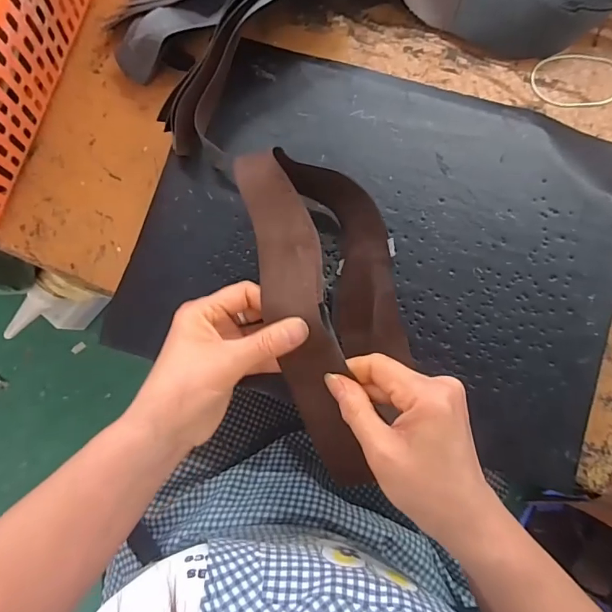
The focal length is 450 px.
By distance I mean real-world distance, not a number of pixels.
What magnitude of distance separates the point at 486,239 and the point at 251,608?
0.32m

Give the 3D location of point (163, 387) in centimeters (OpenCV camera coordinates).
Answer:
(-9.0, 5.1, 28.5)

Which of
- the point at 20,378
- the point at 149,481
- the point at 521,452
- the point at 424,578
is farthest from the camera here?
the point at 20,378

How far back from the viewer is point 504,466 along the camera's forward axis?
1.199 ft

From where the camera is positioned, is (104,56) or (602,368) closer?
(602,368)

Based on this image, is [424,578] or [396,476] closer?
[396,476]

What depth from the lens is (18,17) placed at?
13.24 inches

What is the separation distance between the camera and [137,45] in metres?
0.40

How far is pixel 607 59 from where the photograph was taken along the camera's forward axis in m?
0.42

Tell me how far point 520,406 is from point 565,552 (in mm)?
752

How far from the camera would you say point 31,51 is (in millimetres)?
365

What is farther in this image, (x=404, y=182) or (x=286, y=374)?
(x=404, y=182)

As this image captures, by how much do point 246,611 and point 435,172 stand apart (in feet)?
1.16

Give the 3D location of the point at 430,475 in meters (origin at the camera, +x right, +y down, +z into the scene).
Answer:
(0.071, 0.096, 0.259)

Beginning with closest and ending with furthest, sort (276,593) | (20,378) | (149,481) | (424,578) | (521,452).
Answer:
(276,593) → (149,481) → (521,452) → (424,578) → (20,378)

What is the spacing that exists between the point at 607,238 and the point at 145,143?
1.405ft

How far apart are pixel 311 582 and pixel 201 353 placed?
0.15m

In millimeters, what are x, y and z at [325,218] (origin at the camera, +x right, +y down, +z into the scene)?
(17, -79, 397)

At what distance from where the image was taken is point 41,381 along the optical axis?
1.10m

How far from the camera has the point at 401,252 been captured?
390 mm

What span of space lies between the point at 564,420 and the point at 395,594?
20.4 cm

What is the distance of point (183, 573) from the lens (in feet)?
0.86

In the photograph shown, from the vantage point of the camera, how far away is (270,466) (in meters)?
0.45
